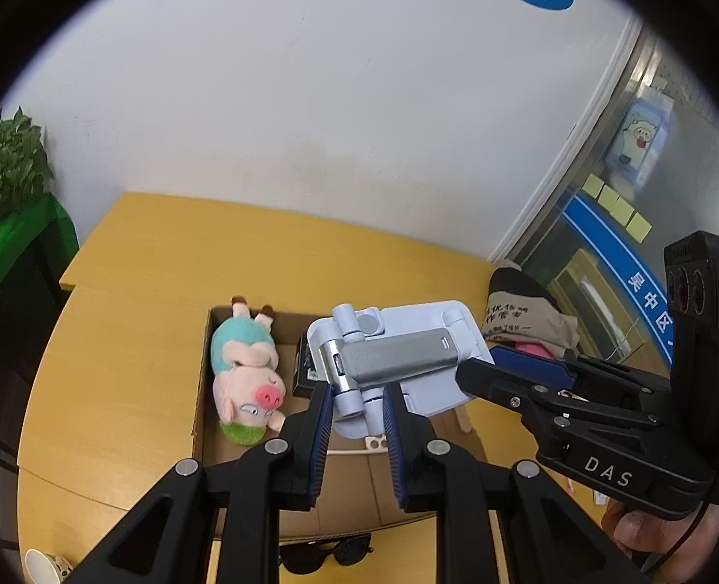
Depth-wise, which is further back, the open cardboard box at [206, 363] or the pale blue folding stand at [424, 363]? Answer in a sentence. Out of the open cardboard box at [206, 363] and the pale blue folding stand at [424, 363], the one further from the camera is the open cardboard box.
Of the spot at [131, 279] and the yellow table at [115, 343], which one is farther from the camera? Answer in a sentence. Comparing the spot at [131, 279] and the yellow table at [115, 343], the more distant object is the spot at [131, 279].
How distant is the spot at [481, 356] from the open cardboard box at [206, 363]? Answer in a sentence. From the open cardboard box at [206, 363] to the spot at [481, 356] it is 14.8 inches.
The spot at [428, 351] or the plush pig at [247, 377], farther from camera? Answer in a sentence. Of the spot at [428, 351] and the plush pig at [247, 377], the one farther from the camera is the plush pig at [247, 377].
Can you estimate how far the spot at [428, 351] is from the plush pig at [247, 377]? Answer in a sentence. A string stretched from the plush pig at [247, 377] to the spot at [428, 351] would measure 11.3 inches.
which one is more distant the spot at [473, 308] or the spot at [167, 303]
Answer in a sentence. Out of the spot at [473, 308] and the spot at [167, 303], the one further from the camera is the spot at [473, 308].
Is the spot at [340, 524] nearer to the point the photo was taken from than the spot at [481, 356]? Nope.
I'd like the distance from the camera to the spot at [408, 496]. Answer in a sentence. Measured from the camera, the spot at [408, 496] is 2.4 inches away.
